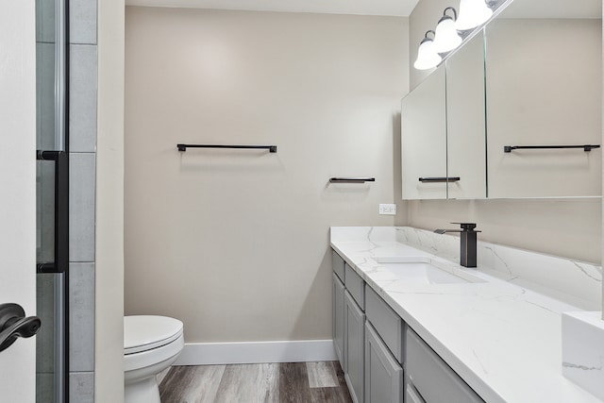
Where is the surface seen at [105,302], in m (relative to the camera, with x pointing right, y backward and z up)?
(-0.64, -1.05, -0.33)

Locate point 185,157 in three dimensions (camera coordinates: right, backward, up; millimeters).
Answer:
(-829, -2314, 315)

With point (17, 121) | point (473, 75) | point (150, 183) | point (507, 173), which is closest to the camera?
point (17, 121)

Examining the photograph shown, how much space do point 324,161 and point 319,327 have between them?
121cm

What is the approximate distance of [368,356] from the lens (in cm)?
136

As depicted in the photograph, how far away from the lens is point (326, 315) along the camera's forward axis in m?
2.38

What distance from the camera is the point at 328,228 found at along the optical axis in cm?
238

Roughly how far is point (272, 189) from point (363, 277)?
116cm

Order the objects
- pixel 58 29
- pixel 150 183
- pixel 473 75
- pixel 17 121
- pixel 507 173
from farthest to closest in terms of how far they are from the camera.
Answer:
pixel 150 183
pixel 473 75
pixel 507 173
pixel 58 29
pixel 17 121

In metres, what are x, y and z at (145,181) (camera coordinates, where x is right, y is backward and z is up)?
(-1.10, -2.29, 0.14)

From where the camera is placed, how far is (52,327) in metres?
0.95

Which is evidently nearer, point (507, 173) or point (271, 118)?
point (507, 173)

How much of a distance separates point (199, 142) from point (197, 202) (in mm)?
425

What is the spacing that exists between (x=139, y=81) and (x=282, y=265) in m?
1.65

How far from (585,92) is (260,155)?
1.80 metres

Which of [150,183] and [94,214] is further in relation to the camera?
[150,183]

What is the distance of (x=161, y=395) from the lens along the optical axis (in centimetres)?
192

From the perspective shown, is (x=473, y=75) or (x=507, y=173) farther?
(x=473, y=75)

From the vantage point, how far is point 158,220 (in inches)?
90.6

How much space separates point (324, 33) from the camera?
2.39 m

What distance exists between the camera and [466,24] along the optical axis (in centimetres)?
147

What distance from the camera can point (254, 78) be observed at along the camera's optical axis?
7.72 ft

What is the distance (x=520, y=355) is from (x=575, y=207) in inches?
26.7
